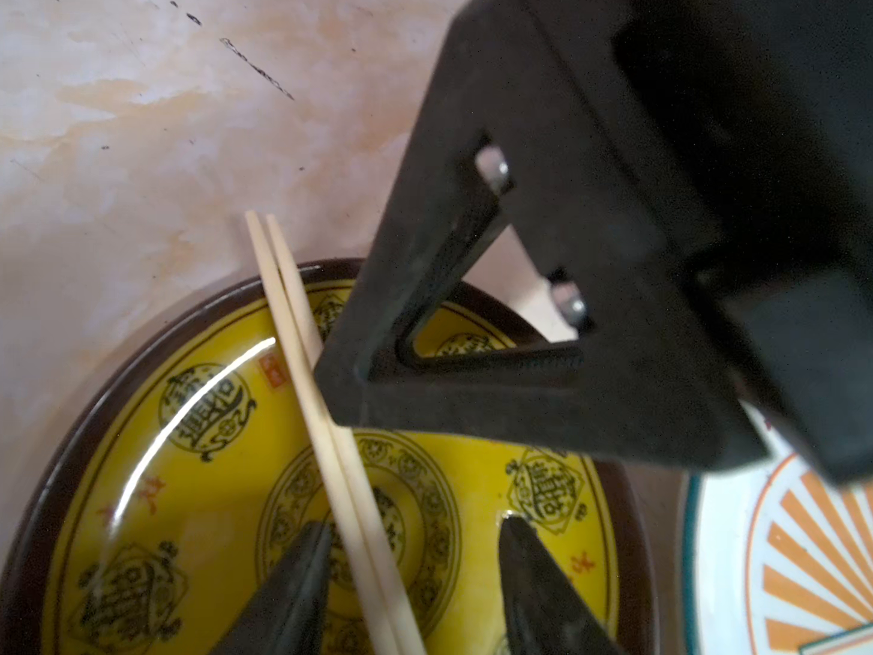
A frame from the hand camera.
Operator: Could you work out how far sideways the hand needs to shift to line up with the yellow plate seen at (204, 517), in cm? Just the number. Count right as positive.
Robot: -5.4
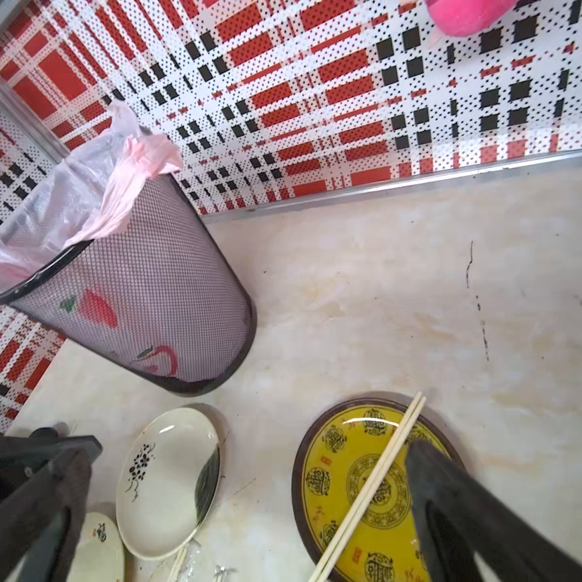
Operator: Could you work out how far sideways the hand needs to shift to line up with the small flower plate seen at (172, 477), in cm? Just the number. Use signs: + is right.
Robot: -9.1
